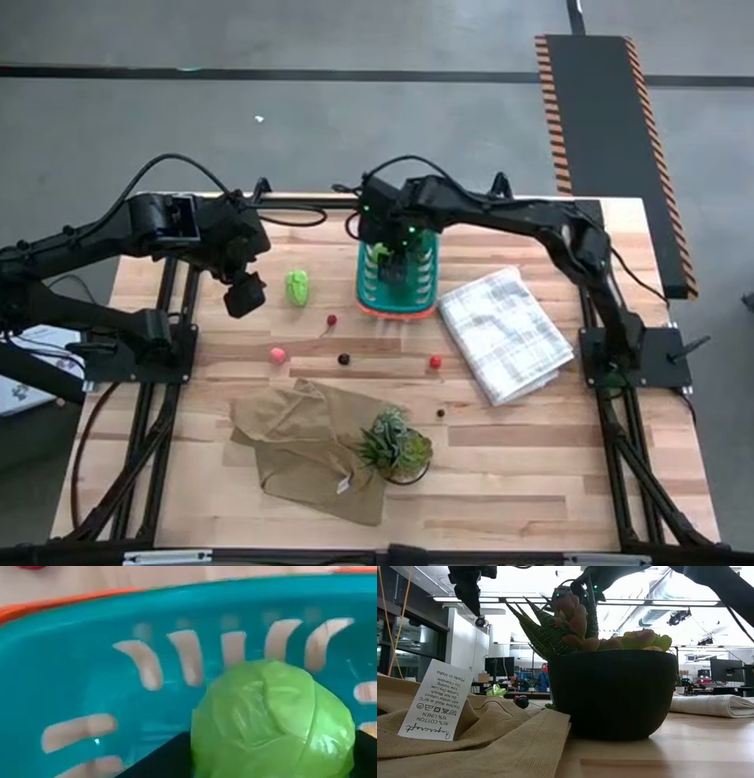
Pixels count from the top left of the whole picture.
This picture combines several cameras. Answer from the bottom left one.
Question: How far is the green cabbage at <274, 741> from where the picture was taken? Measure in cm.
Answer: 8.2 cm

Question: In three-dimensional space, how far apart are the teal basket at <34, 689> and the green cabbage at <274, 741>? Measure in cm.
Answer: 10.8 cm

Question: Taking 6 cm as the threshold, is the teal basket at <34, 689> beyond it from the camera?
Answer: Yes

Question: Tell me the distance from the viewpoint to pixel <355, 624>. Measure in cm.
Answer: 15.6 cm

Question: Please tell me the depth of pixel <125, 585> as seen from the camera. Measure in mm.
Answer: 215 mm

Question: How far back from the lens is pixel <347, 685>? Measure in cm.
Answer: 19.9 cm

